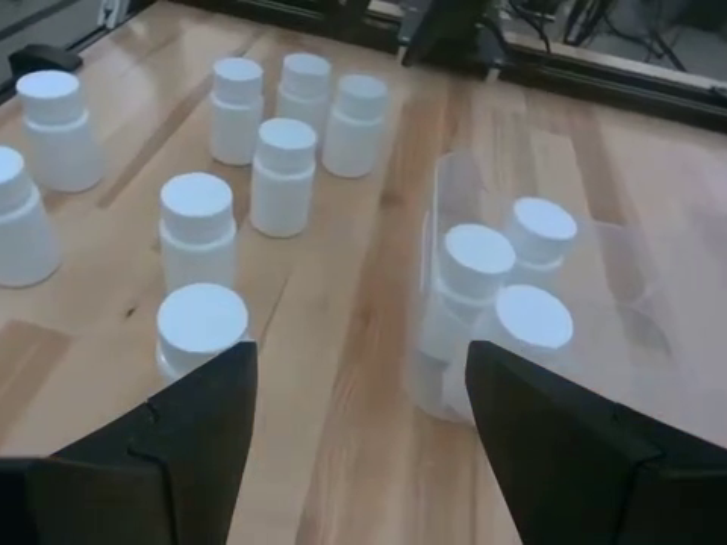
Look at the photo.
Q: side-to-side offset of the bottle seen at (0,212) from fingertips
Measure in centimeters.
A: 16.7 cm to the left.
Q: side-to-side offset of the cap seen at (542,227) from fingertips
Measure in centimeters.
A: 11.0 cm to the right.
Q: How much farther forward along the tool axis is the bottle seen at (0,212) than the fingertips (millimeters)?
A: 143 mm.
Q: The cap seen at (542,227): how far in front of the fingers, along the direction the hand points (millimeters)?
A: 158 mm.
